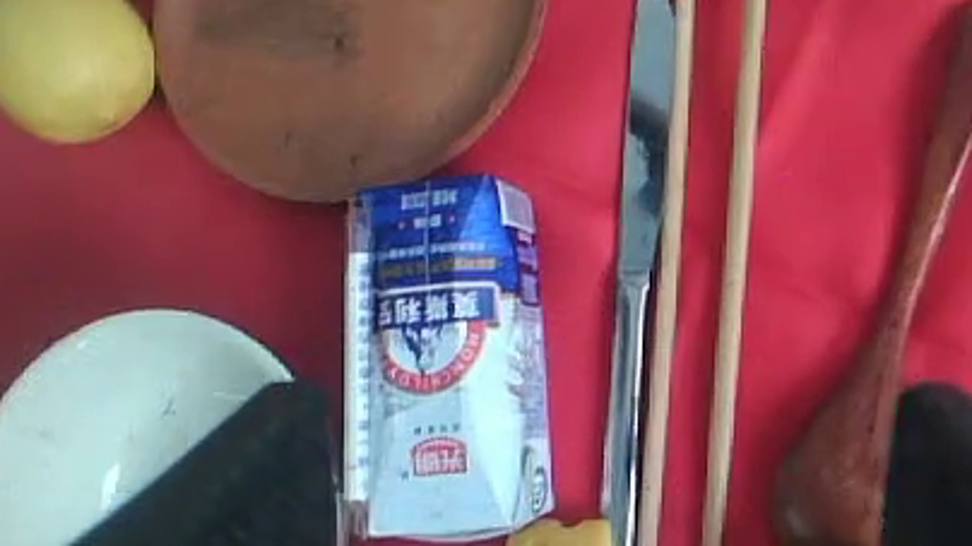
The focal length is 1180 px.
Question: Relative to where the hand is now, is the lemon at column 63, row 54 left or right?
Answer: left

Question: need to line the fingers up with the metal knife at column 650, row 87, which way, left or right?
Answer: right

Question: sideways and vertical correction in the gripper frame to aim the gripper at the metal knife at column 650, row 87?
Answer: right: 1.6 cm, down: 4.5 cm

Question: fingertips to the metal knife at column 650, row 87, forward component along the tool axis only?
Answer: 26.7 cm

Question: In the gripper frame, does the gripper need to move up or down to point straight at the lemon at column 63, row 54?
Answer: down

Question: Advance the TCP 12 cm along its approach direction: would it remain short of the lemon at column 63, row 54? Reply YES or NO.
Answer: YES

